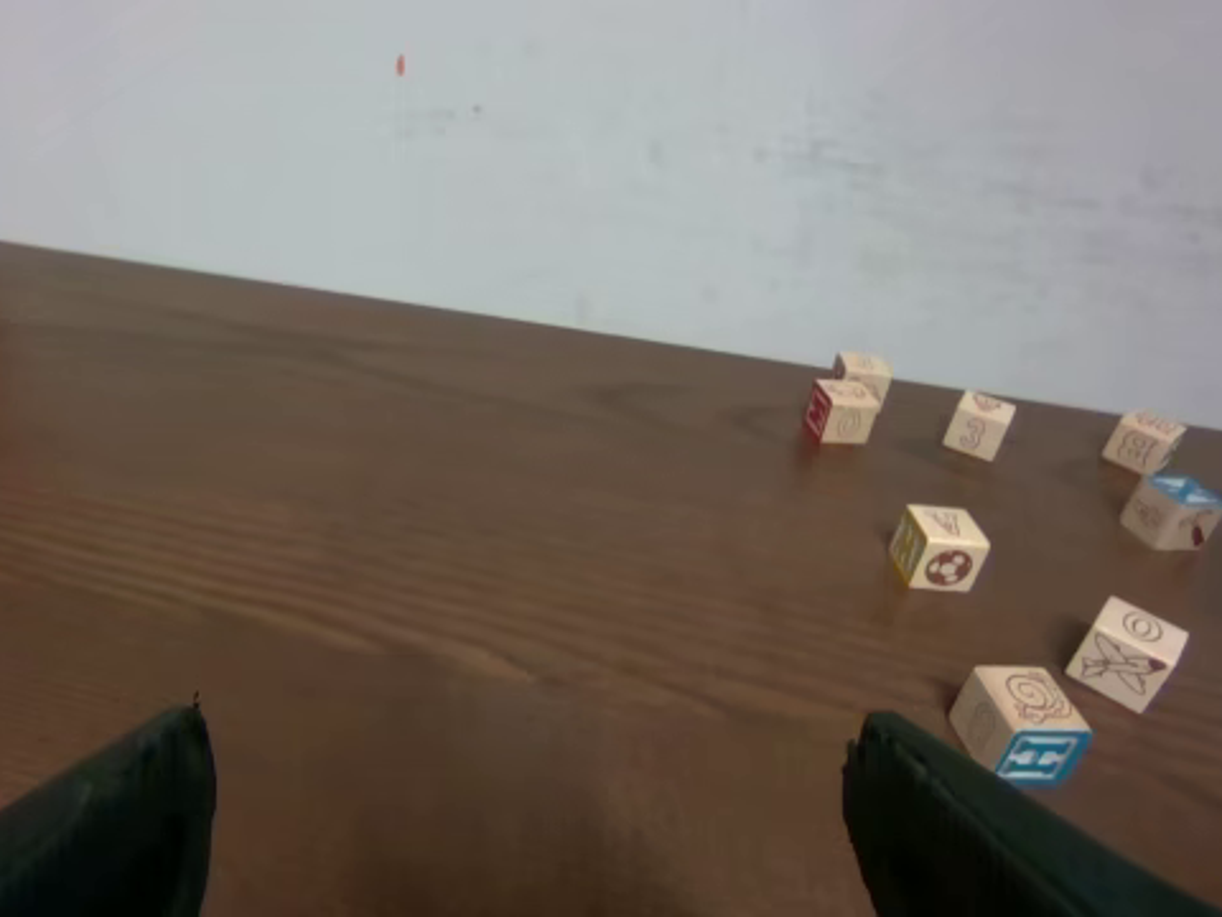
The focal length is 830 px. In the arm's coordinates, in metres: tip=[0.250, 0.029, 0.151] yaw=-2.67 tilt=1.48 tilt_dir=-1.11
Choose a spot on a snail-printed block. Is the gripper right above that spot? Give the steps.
Snail-printed block: pixel (1022, 727)
Where the gripper would land: below the image
Offset right in the image ~ 0.186 m
Offset up in the image ~ 0.131 m
Image right, in the arm's axes = (cos(yaw), sin(yaw)) = (cos(-2.67), sin(-2.67)) = (-0.891, -0.454)
Image up, in the arm's axes = (-sin(yaw), cos(yaw)) = (0.454, -0.891)
Move = offset right * image right + offset up * image up = 0.186 * (-0.891, -0.454) + 0.131 * (0.454, -0.891) = (-0.106, -0.201) m
Goal = tip + move = (0.250, 0.029) + (-0.106, -0.201) = (0.144, -0.172) m
Length of the move = sqrt((-0.106)**2 + (-0.201)**2) = 0.227 m
Lined up (within 0.02 m)? 0.227 >= 0.02, so no
